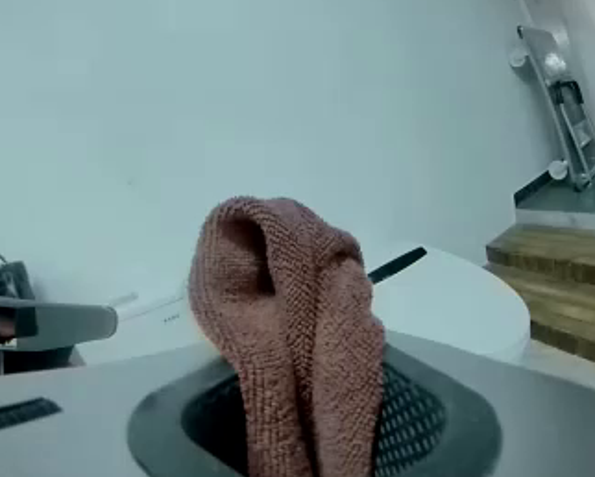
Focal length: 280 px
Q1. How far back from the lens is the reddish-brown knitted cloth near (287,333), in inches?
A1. It's 3.1in away.

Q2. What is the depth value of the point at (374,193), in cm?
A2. Roughly 110.6cm.

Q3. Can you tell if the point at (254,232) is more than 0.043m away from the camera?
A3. yes

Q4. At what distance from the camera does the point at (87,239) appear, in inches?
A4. The camera is 32.1in from the point at (87,239).

